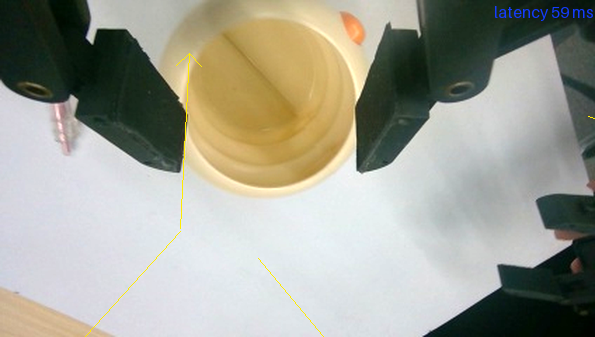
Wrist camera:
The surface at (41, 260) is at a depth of 25.6 centimeters.
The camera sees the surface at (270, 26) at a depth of 20.9 centimeters.
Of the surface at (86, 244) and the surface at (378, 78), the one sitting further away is the surface at (86, 244).
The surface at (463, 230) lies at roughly 33.9 centimeters from the camera.
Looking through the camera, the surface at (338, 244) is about 31.4 centimeters away.
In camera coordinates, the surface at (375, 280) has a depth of 34.9 centimeters.
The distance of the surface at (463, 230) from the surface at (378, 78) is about 32.2 centimeters.
